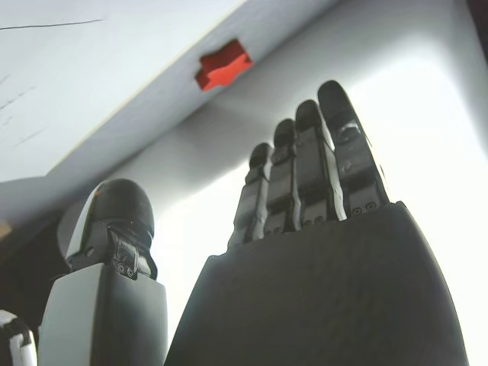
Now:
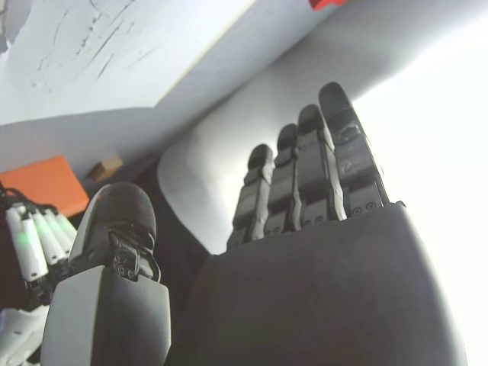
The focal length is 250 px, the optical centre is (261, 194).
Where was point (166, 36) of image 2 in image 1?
[53, 120]
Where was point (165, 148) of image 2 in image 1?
[65, 207]
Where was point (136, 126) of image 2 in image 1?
[27, 192]
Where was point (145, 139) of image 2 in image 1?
[39, 203]
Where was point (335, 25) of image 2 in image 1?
[227, 98]
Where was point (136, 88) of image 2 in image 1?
[23, 162]
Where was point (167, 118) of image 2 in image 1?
[64, 181]
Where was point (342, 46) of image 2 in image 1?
[235, 115]
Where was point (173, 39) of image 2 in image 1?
[61, 121]
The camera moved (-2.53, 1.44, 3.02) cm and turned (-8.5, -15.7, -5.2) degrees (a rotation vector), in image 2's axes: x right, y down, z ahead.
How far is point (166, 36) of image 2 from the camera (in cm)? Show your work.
Same point in image 1: (53, 120)
Lens distortion: small
With the camera's turn undone = (53, 120) rotated by (8.5, 15.7, 5.2) degrees = (149, 79)
Disparity in y = 79 − 36 = 43 px
Pixels from centre = 79 − 194 = -115 px
Depth = (focal length × move down − pixels from centre × move ahead) ÷ disparity = (250 × 1.44 − (-115) × 3.02) ÷ 43 = (360 − (-347.3)) ÷ 43 = 707.3 ÷ 43 = 16.4 cm
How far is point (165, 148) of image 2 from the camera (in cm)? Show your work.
Same point in image 1: (65, 207)
Lens distortion: small
With the camera's turn undone = (65, 207) rotated by (8.5, 15.7, 5.2) degrees = (158, 158)
Disparity in y = 158 − 148 = 10 px
Pixels from centre = 158 − 194 = -36 px
Depth = (focal length × move down − pixels from centre × move ahead) ÷ disparity = (250 × 1.44 − (-36) × 3.02) ÷ 10 = (360 − (-108.72)) ÷ 10 = 468.72 ÷ 10 = 46.9 cm
